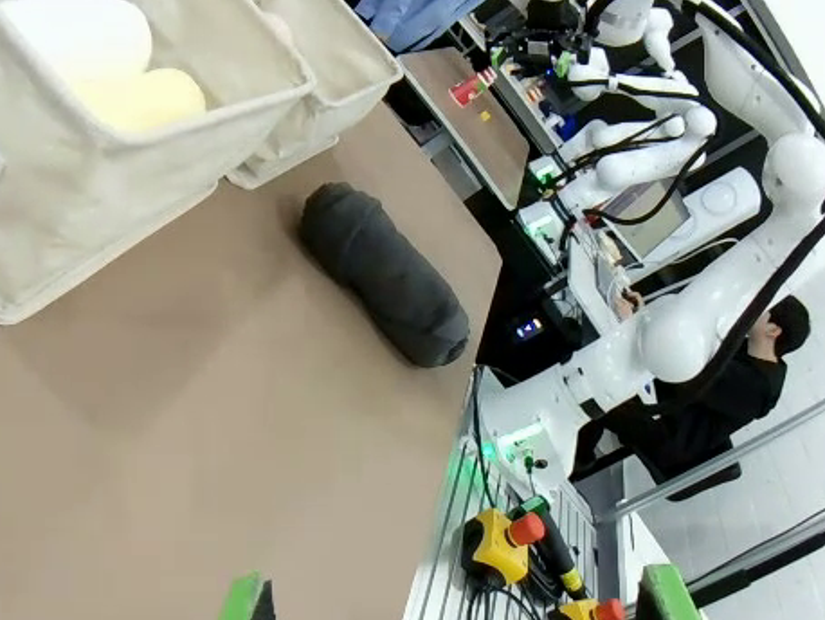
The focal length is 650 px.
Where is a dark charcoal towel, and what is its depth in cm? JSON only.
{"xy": [350, 235], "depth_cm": 58.1}
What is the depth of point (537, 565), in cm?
95.6
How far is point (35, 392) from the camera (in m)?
0.303
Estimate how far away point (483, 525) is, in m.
0.858
